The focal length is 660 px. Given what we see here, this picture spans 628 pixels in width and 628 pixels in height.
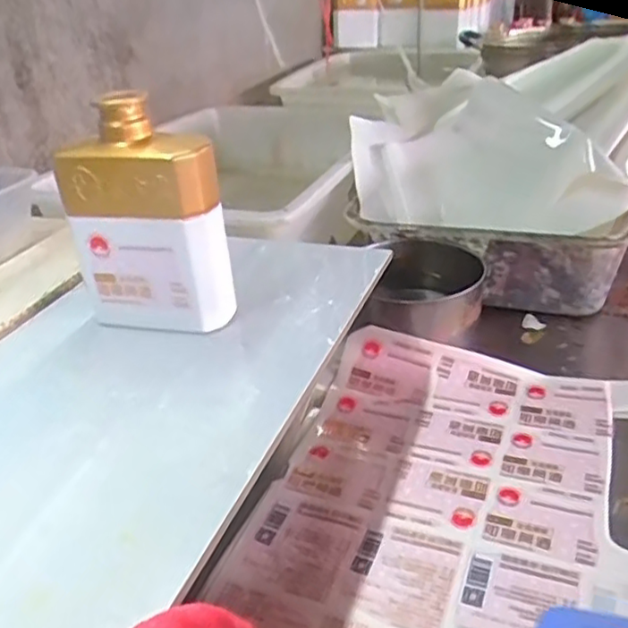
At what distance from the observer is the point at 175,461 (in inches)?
21.64

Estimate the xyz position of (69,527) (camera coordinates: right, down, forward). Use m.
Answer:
(-0.205, 0.179, 0.552)

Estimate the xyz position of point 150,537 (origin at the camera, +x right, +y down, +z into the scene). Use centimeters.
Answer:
(-13.9, 19.0, 56.2)

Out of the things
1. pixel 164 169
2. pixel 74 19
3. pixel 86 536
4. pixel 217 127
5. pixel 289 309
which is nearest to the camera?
pixel 164 169

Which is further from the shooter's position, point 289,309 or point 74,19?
point 74,19

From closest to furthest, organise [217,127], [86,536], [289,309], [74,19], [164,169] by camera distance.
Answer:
[164,169] → [289,309] → [86,536] → [74,19] → [217,127]

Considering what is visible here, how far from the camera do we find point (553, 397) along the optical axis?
57.1cm

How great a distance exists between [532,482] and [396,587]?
13.8cm

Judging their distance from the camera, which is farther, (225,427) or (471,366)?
(471,366)

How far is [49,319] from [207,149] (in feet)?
0.620

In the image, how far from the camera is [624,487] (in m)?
0.478

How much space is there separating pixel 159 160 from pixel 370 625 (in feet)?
1.052

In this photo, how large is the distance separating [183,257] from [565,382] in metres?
0.352

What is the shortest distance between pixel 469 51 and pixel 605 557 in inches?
62.08

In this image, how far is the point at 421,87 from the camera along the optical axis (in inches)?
40.28

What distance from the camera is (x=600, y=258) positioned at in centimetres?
63.3

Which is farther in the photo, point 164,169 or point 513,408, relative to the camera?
point 513,408

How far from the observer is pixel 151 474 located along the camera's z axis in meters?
0.552

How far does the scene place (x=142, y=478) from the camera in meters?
0.553

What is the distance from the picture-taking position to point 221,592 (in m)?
0.430

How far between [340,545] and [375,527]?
0.029 metres

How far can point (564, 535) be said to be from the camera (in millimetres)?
444

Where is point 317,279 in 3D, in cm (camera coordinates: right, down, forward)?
(0.3, -2.9, 54.6)
